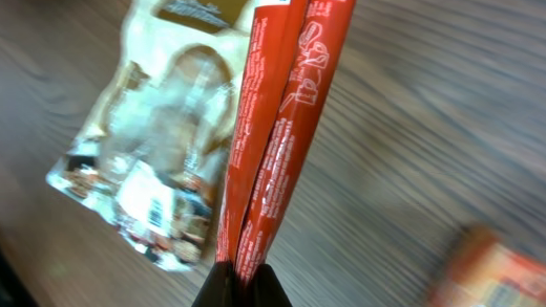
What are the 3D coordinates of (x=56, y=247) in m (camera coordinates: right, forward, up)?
(-0.218, 0.324, -0.095)

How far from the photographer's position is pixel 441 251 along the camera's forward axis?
0.646ft

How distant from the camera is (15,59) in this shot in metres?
0.351

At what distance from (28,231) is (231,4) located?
318 mm

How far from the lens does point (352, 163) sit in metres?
0.216

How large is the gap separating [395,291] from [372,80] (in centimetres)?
12.7

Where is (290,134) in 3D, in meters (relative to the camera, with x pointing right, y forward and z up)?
(0.004, 0.079, 0.004)

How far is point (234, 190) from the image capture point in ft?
0.279

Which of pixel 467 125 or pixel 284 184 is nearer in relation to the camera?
pixel 284 184

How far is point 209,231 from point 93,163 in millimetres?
111

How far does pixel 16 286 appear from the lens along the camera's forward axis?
13.26 inches

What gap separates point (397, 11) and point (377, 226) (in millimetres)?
129

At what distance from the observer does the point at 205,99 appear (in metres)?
0.229

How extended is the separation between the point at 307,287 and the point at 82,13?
31.3 cm

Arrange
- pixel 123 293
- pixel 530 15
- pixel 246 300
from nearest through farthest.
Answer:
pixel 246 300
pixel 530 15
pixel 123 293

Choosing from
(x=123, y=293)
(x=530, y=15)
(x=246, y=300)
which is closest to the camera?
(x=246, y=300)

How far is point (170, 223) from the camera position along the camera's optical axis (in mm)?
234

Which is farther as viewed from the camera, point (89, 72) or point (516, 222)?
point (89, 72)

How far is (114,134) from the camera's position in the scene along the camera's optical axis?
26.2 cm

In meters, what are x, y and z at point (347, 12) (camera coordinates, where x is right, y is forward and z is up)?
(0.016, 0.077, 0.031)

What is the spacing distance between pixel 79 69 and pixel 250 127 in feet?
0.985

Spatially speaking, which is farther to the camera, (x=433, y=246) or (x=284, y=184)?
(x=433, y=246)

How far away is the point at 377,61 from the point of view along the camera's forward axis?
21.0 centimetres
